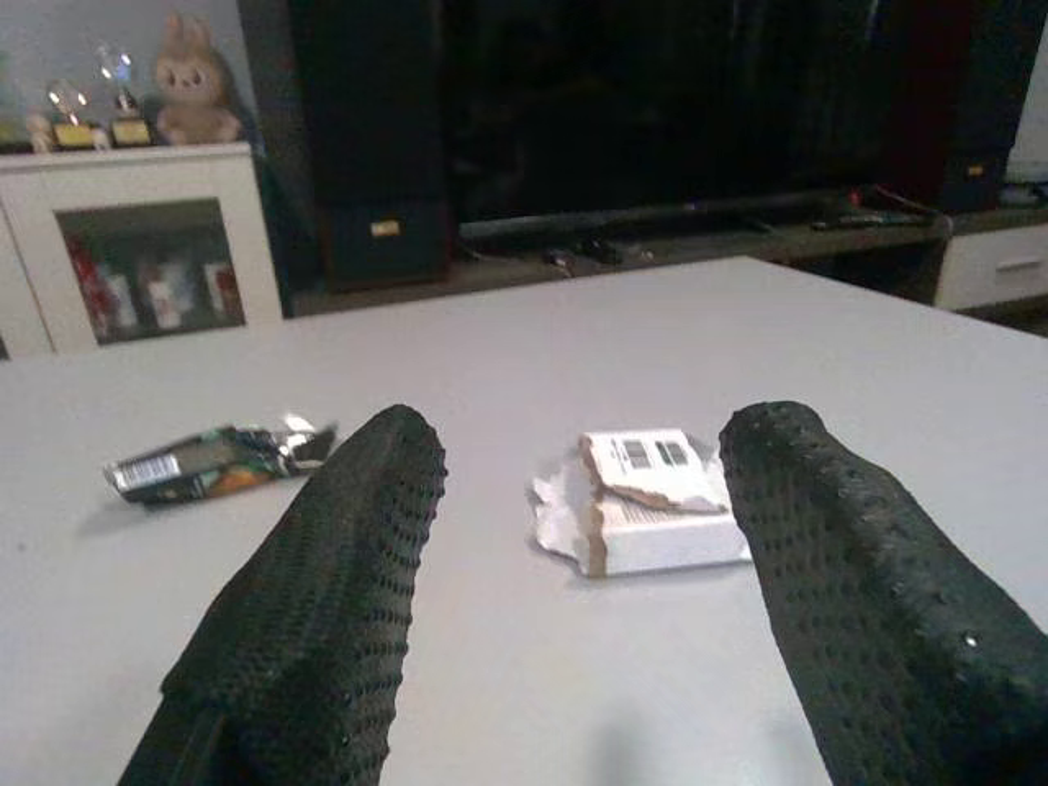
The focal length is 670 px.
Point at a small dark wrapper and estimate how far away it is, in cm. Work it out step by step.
Pixel: (226, 459)
Edges: (214, 430), (231, 492)
Size in pixels = sqrt((231 - 214)^2 + (492 - 430)^2) = 64 px
Actual size: about 3.7 cm
Distance from the camera = focal length * actual size / size in pixels = 670 * 3.7 / 64 = 38.7 cm
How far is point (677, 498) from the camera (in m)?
0.315
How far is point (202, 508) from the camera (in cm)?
37.7
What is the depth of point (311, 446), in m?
0.412
